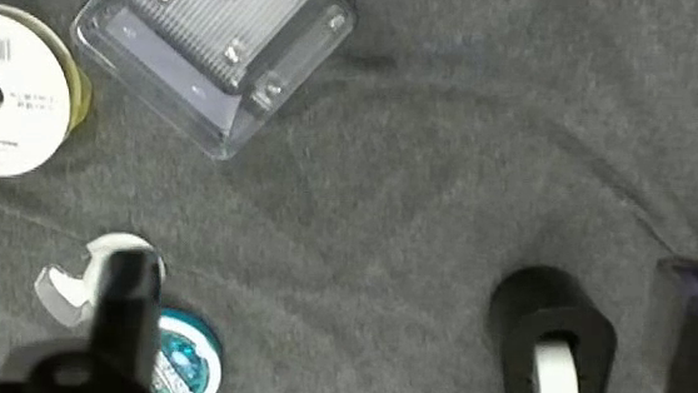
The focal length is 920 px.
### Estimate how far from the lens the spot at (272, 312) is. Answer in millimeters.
610 millimeters from the camera.

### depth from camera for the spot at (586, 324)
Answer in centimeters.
Around 54.7 centimeters.

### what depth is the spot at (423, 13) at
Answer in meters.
The spot at (423, 13) sits about 0.525 meters away.

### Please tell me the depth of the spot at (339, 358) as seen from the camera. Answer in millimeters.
I'd estimate 625 millimeters.

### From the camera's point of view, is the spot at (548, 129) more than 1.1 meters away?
No

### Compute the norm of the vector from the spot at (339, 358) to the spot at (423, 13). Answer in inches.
Somewhere around 9.5 inches.

